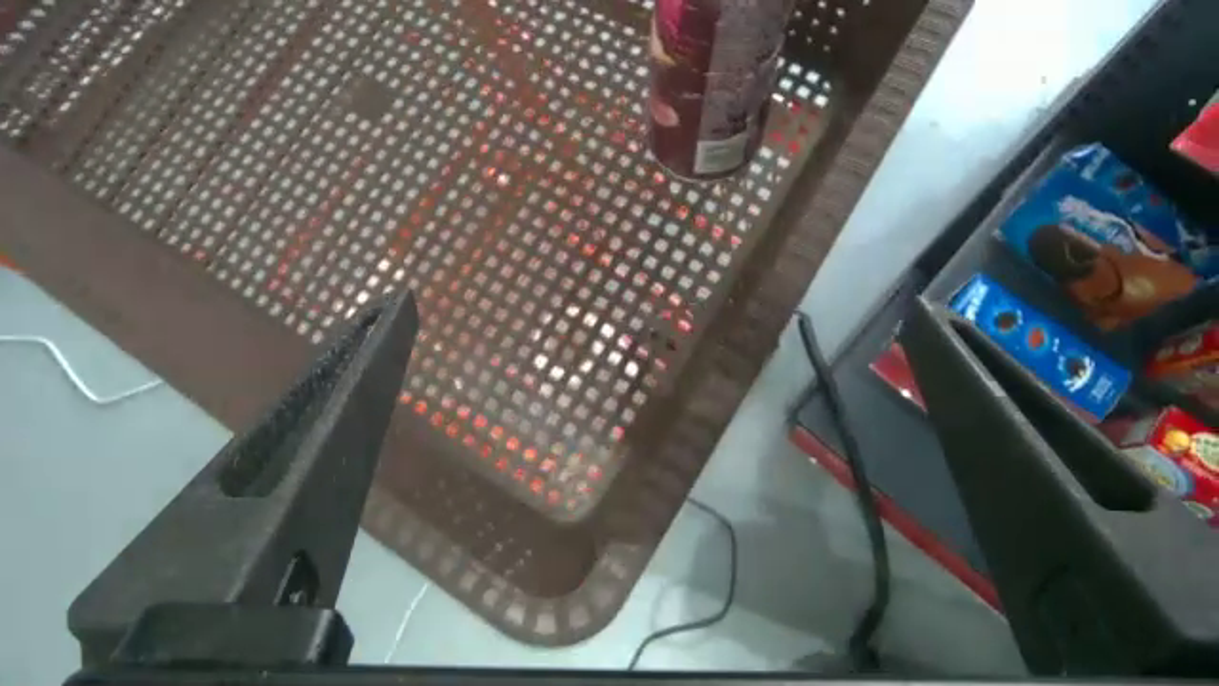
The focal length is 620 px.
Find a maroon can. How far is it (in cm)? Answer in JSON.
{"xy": [717, 124], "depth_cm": 28.5}
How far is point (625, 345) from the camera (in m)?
0.322
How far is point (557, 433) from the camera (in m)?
0.315
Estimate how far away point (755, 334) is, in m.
0.249
